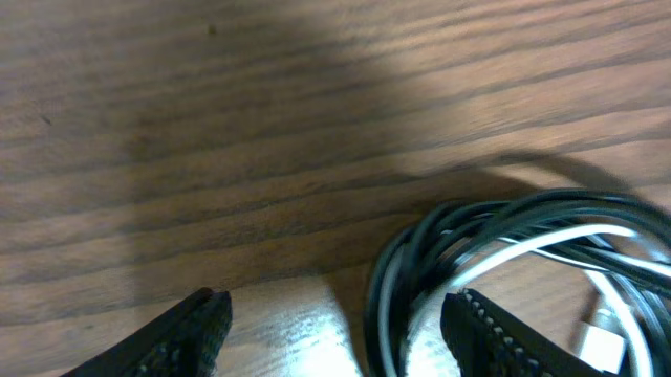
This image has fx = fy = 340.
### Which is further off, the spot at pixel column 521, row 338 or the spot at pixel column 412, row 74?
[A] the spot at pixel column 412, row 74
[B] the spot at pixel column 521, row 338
[A]

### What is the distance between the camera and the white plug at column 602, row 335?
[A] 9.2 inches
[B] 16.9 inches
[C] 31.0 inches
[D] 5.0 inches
[D]

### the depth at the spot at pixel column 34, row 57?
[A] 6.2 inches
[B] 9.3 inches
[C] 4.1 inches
[C]

